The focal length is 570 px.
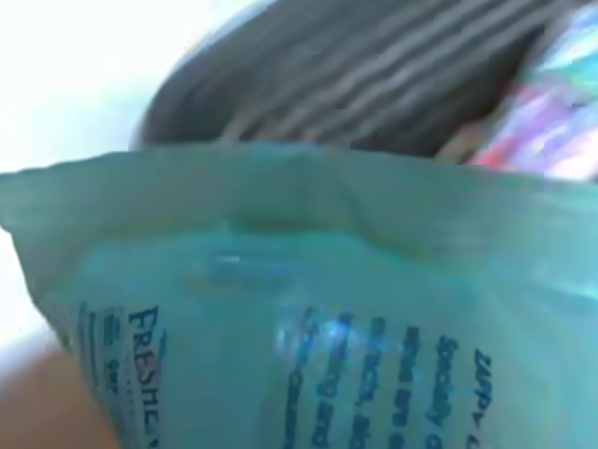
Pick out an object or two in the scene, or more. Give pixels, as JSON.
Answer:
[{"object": "teal plastic packet", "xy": [392, 377]}]

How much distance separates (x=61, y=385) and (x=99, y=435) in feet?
0.256

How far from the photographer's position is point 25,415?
1.963 feet

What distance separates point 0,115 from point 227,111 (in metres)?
0.171

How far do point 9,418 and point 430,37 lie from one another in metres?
0.565

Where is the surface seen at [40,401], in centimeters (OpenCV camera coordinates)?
(-27.4, 18.8, 59.9)

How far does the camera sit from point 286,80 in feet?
1.150

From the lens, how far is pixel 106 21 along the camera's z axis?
1.233ft

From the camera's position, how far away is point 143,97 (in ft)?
1.417

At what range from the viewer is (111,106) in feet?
1.401

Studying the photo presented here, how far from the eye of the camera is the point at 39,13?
0.359 m

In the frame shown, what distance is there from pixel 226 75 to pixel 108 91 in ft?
0.369

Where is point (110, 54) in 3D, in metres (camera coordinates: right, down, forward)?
(-0.128, -0.115, 0.395)

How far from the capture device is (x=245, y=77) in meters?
0.349

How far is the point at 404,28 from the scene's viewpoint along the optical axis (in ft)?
1.170
